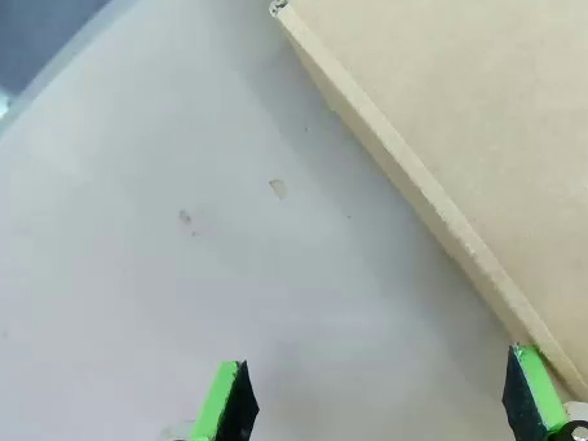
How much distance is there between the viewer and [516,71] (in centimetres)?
11.3

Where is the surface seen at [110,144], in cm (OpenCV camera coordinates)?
(-12.6, -5.2, 30.2)

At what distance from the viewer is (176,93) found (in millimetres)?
292

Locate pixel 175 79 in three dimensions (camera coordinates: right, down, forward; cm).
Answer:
(-8.0, -9.2, 29.4)

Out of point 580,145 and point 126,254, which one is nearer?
point 580,145

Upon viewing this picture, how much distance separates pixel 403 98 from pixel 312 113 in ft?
0.432

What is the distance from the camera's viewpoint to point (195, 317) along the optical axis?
26.7 centimetres

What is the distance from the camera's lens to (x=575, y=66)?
10.2 centimetres

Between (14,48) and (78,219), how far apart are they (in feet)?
6.014

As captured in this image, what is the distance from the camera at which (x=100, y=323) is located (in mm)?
286

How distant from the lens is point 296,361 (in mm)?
247

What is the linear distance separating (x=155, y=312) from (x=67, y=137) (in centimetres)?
14.8

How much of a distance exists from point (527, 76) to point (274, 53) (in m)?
0.192

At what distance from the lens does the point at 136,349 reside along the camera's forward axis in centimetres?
27.6

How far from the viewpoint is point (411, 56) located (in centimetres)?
13.2

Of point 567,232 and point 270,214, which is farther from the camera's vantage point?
point 270,214

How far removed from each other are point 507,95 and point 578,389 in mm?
93

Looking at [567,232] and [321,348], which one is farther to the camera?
[321,348]

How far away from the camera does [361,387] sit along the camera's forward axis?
0.772 ft

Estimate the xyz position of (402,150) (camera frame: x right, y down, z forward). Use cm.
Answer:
(3.3, -2.1, 14.0)

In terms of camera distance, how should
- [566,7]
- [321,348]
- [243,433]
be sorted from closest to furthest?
[566,7], [243,433], [321,348]

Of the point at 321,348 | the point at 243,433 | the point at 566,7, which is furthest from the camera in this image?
the point at 321,348

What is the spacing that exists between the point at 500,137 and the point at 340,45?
6.1cm
